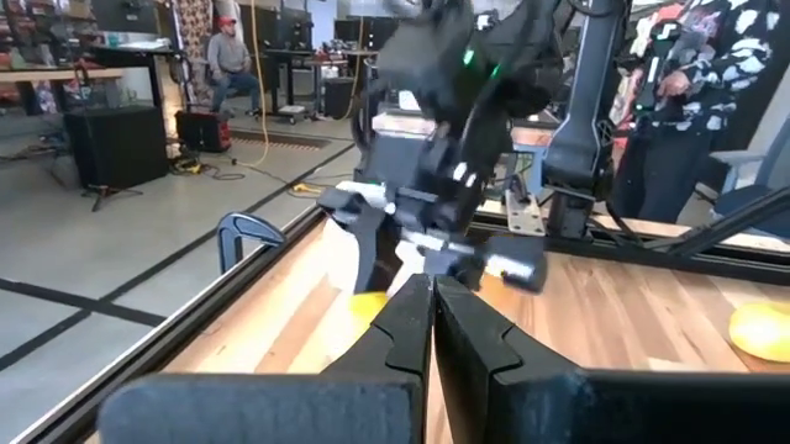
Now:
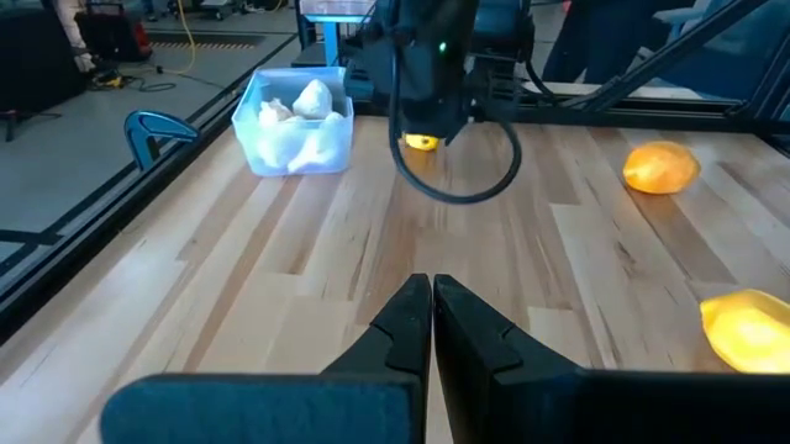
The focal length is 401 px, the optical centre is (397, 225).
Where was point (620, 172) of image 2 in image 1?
[723, 329]
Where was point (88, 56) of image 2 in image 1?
[177, 145]
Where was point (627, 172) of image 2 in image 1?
[734, 332]
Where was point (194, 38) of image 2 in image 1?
[269, 138]
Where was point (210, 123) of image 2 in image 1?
[295, 228]
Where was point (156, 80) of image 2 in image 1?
[229, 170]
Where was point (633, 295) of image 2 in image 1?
out of view
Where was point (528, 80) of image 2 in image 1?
[605, 215]
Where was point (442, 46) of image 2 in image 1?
moved
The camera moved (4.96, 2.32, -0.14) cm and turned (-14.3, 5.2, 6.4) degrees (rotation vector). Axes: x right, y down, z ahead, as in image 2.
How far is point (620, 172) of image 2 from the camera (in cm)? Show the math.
Same point in image 1: (723, 329)
Lens distortion: small
Without the rotation = (723, 329) rotated by (14.3, -5.2, -6.4) degrees = (664, 192)
Disparity in x = 664 − 620 = 44 px
Pixels from centre = 664 − 397 = 267 px
Depth = (focal length × move right − pixels from centre × move ahead) / disparity = (401 × 4.96 − 267 × (-0.14)) / 44 = (1988.96 − (-37.38)) / 44 = 2026.34 / 44 = 46.1 cm
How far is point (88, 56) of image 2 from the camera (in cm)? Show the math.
Same point in image 1: (177, 145)
Lens distortion: small
Without the rotation = (177, 145) rotated by (14.3, -5.2, -6.4) degrees = (91, 57)
Disparity in x = 91 − 88 = 3 px, too small to triangulate
Depth by eye ≈ 336.9 cm
